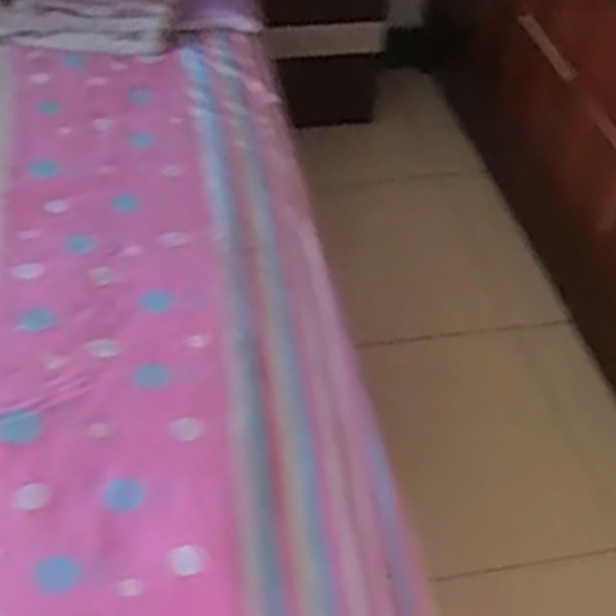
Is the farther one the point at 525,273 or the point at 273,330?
the point at 525,273

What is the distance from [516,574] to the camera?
5.419 feet

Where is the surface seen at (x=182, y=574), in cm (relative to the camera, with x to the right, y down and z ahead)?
(-15.5, 32.7, 103.8)

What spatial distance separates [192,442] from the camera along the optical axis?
1.19 meters

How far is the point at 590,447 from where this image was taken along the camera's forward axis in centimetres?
184.0

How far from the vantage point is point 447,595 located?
1.59 m

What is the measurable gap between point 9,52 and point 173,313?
0.74m

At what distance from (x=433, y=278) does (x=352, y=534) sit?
4.657 feet

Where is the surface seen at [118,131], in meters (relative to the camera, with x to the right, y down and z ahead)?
(-0.361, -0.332, 1.667)

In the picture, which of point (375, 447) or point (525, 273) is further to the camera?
point (525, 273)

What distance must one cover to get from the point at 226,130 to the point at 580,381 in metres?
0.94

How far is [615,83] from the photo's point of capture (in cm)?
198.4

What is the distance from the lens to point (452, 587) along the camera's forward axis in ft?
5.27

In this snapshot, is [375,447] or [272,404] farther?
[375,447]

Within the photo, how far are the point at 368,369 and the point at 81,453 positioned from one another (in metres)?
0.84

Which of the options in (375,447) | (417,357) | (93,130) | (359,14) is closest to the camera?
(375,447)

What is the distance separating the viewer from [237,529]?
1.08 meters

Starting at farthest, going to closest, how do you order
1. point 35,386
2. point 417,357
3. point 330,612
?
point 417,357 → point 35,386 → point 330,612

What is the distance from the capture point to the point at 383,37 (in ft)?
7.75

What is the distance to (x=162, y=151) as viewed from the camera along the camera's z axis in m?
1.66

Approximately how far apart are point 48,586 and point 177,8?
125.5 cm

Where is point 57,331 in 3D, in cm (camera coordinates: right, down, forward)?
(-38.0, 3.7, 130.4)

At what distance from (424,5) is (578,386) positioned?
1117mm
